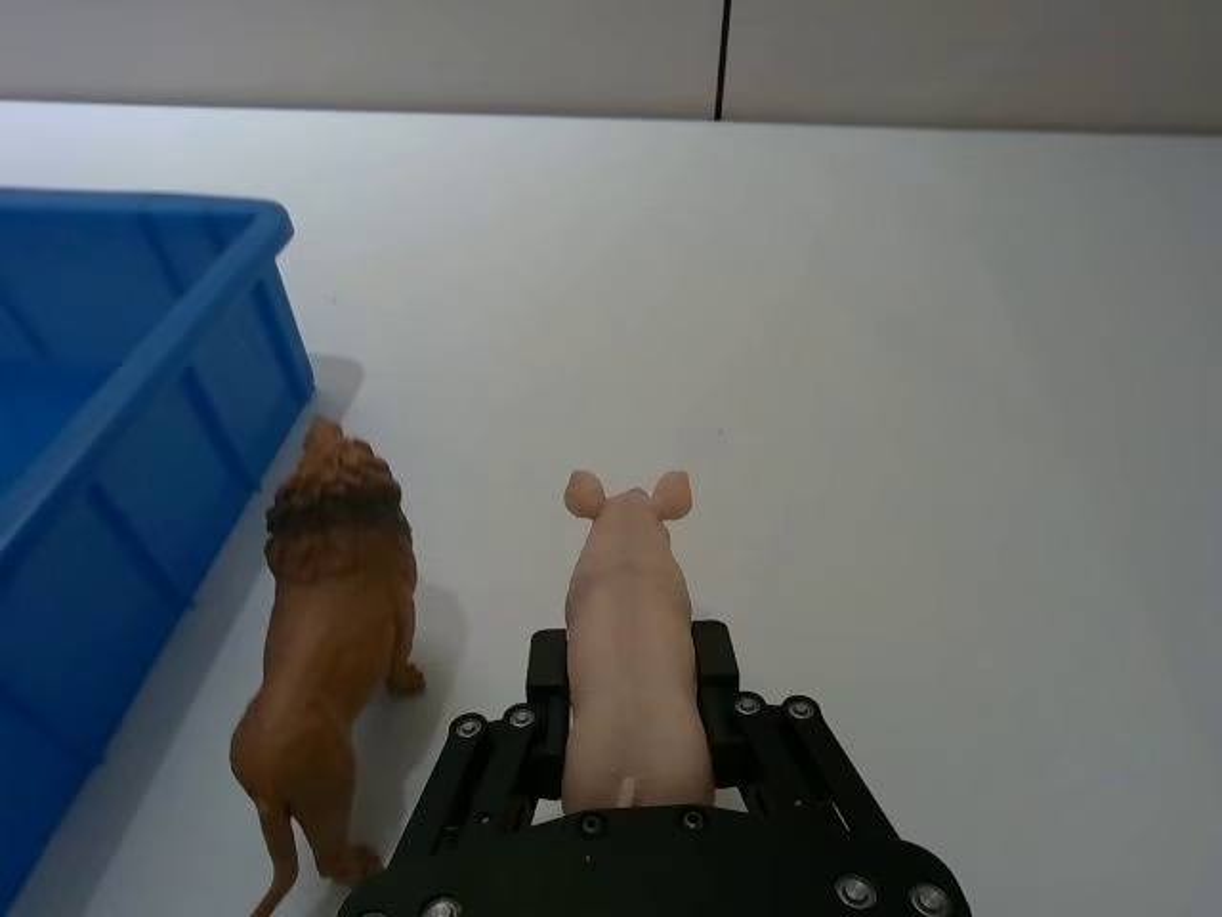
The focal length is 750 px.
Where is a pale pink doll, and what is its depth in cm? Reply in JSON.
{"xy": [629, 619], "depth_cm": 15.6}
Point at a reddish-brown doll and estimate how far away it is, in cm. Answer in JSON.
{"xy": [338, 633], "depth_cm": 16.1}
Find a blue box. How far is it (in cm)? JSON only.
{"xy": [134, 423], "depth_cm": 18.9}
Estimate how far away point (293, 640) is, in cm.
15.8
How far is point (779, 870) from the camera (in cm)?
9.9
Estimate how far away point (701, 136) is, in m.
0.455
